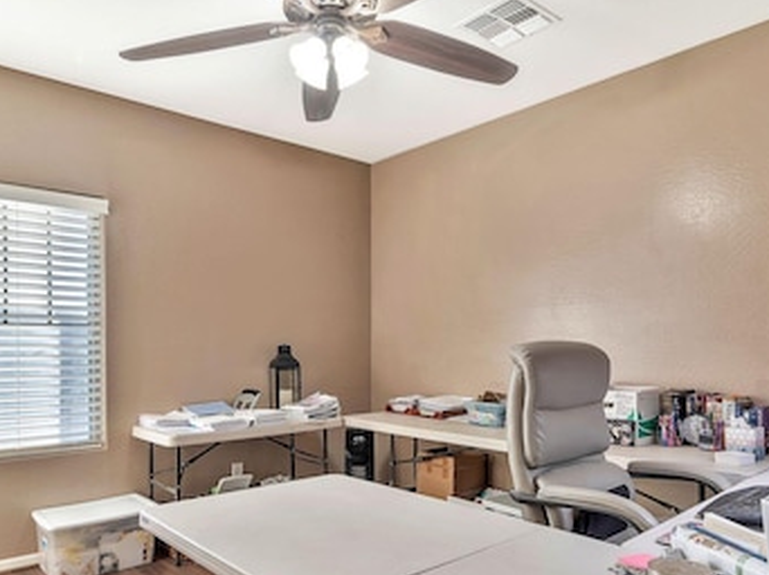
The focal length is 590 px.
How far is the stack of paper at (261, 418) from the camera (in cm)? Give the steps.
Endpoints: (236, 415), (288, 413)
Physical size ≈ 30.3 cm
Apparent size = √((288 − 236)² + (415 − 413)²) = 52 px
Depth = focal length × physical size ÷ apparent size = 590 × 30.3 ÷ 52 = 343.8 cm
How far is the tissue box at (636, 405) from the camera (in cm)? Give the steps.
Endpoints: (604, 402), (660, 404)
Physical size ≈ 27.0 cm
Apparent size = √((660 − 604)² + (404 − 402)²) = 56 px
Depth = focal length × physical size ÷ apparent size = 590 × 27.0 ÷ 56 = 284.5 cm
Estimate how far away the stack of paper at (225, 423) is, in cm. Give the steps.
Endpoints: (194, 425), (250, 420)
Physical size ≈ 31.9 cm
Apparent size = √((250 − 194)² + (425 − 420)²) = 56 px
Depth = focal length × physical size ÷ apparent size = 590 × 31.9 ÷ 56 = 336.1 cm
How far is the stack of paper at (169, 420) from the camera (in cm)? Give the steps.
Endpoints: (137, 423), (191, 421)
Physical size ≈ 30.3 cm
Apparent size = √((191 − 137)² + (423 − 421)²) = 54 px
Depth = focal length × physical size ÷ apparent size = 590 × 30.3 ÷ 54 = 331.1 cm
